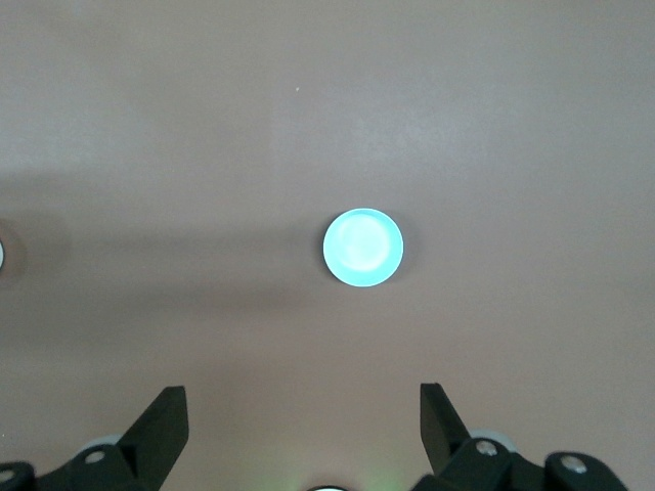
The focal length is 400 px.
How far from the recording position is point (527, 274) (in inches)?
25.08

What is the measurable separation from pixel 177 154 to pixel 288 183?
0.578ft

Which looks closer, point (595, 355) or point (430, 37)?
point (430, 37)

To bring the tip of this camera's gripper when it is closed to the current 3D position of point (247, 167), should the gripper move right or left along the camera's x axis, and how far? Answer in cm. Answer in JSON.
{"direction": "left", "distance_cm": 11.7}

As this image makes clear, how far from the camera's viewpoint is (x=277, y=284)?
2.112 ft

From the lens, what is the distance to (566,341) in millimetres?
656

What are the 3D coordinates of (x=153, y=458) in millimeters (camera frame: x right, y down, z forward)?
(-55, 66, 121)

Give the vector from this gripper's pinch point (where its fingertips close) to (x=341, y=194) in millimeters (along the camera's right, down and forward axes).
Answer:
(28, -141, 455)

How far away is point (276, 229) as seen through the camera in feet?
2.063

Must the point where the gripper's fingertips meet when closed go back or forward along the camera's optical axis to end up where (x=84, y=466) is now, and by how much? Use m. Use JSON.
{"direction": "back", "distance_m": 0.064}

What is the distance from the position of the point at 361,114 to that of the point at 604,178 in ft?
1.276

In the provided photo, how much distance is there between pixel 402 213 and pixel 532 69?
11.17 inches

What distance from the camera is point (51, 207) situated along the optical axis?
62.6cm

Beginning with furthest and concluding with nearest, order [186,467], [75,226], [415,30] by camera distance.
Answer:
[186,467]
[75,226]
[415,30]

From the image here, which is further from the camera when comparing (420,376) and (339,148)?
(420,376)

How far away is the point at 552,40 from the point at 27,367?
0.992 metres

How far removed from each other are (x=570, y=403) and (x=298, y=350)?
1.567 feet

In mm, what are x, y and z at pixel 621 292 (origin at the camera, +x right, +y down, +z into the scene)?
(476, 73, 641)

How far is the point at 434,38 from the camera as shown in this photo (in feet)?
1.885

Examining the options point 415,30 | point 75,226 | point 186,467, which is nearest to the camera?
point 415,30

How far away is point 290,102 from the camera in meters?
0.594

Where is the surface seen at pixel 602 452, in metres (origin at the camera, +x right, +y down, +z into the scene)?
(0.479, 0.362, 0.691)

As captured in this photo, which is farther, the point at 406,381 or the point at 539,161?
the point at 406,381

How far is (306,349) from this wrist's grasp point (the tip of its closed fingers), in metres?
0.511

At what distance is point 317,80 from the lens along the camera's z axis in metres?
0.588

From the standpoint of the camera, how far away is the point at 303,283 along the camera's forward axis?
2.109 feet

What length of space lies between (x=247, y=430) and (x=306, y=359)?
6.66 inches
